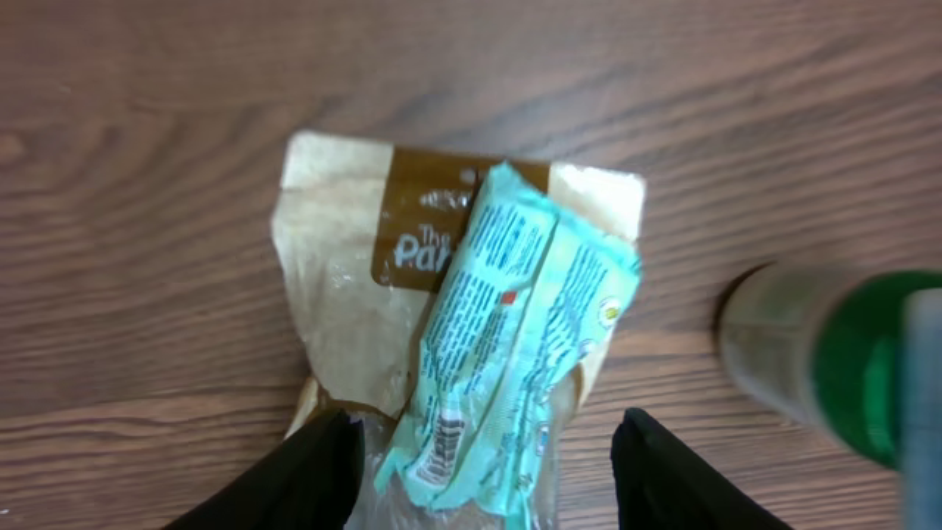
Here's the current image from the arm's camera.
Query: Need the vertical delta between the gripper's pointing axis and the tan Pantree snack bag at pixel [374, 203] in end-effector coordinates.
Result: 1.0 cm up.
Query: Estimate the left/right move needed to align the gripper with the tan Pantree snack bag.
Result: 3.9 cm left.
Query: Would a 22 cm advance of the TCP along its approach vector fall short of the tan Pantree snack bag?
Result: No.
